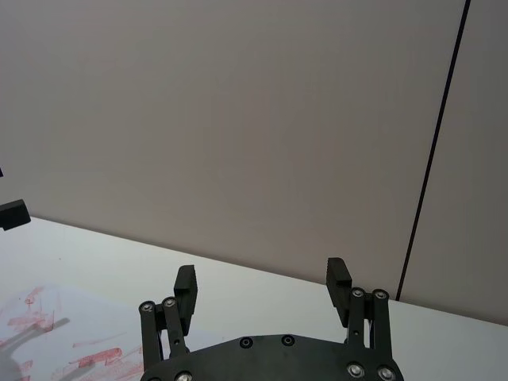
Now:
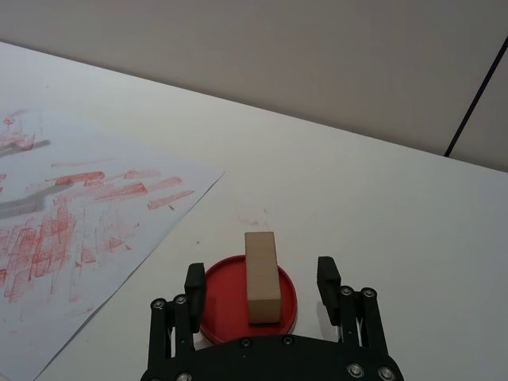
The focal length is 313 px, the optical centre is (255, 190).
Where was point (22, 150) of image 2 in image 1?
[44, 331]
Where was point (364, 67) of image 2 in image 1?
[323, 236]
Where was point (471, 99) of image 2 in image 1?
[404, 257]
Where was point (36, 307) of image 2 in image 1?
out of view
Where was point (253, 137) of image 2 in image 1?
[243, 299]
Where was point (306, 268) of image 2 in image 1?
out of view
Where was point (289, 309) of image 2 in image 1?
out of view
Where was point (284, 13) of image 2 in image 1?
[259, 200]
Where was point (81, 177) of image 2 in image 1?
[101, 356]
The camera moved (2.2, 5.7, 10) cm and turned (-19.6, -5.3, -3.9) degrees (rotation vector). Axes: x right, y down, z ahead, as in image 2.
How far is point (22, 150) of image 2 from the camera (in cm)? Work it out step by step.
Same point in image 1: (44, 331)
Lens distortion: small
Corrected for the turn = (44, 331) rotated by (19.6, 5.3, 3.9) degrees = (93, 200)
Disparity in x = 93 - 22 = 71 px
Pixels from centre = 93 - 255 = -162 px
Depth = (focal length * move right - pixels from centre * move ahead) / disparity = (313 * 2.2 - (-162) * 10) / 71 = (688.6 - (-1620)) / 71 = 2308.6 / 71 = 32.5 cm
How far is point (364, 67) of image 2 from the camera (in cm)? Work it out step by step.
Same point in image 1: (323, 236)
Lens distortion: small
Corrected for the turn = (323, 236) rotated by (19.6, 5.3, 3.9) degrees = (355, 133)
Disparity in y = 133 - 67 = 66 px
Pixels from centre = 133 - 190 = -57 px
Depth = (focal length * move down - pixels from centre * move ahead) / disparity = (313 * 5.7 - (-57) * 10) / 66 = (1784.1 - (-570)) / 66 = 2354.1 / 66 = 35.7 cm
